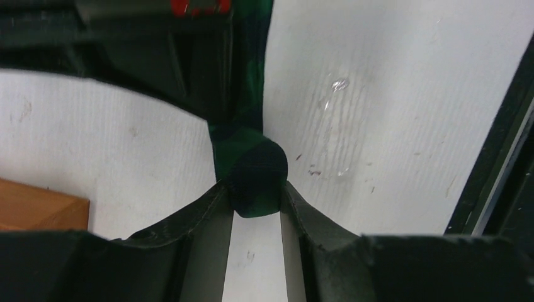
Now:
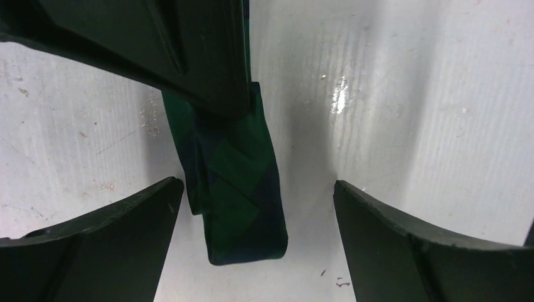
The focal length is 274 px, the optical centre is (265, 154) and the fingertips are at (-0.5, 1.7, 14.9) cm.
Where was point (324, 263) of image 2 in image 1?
[301, 150]
